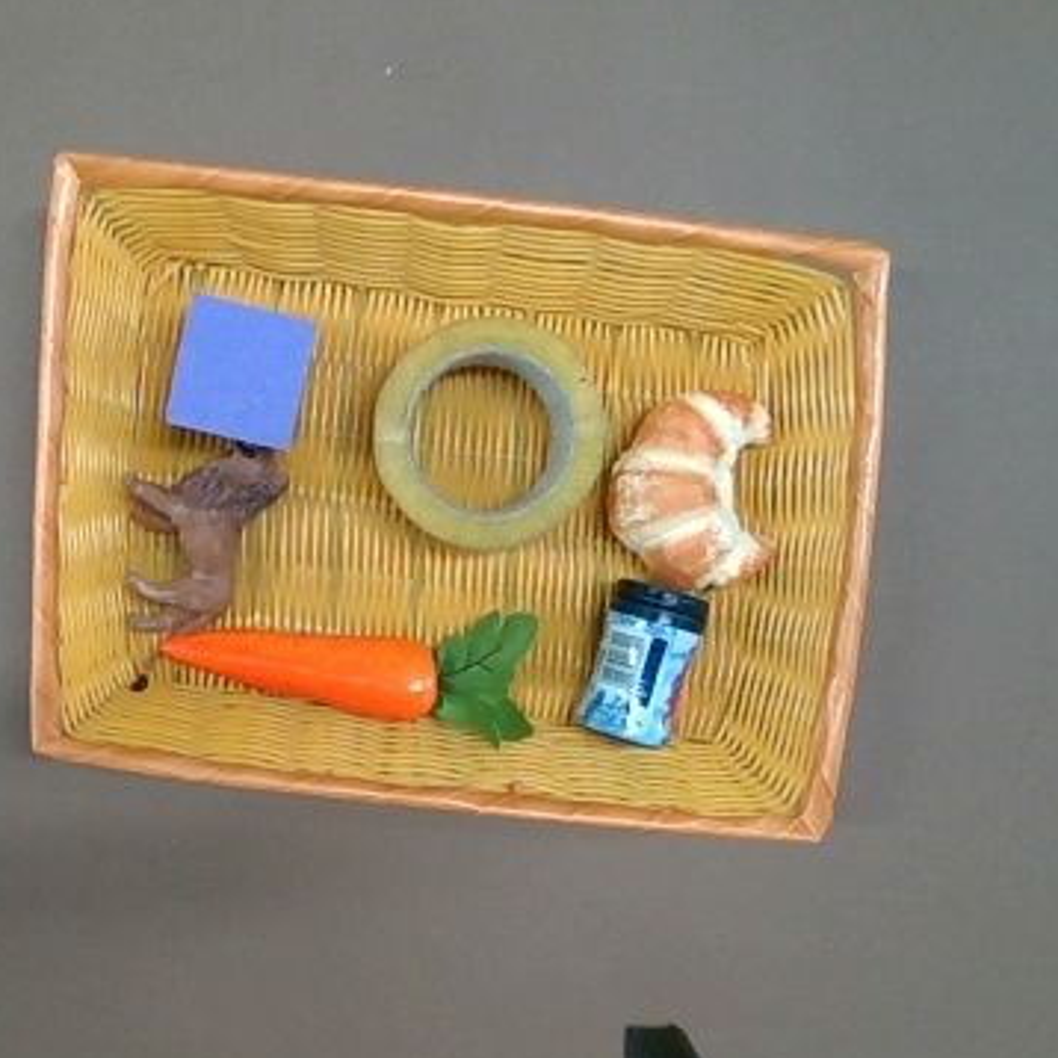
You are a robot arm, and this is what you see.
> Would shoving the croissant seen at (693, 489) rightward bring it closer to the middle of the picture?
no
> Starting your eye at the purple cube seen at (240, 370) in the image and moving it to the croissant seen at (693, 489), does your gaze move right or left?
right
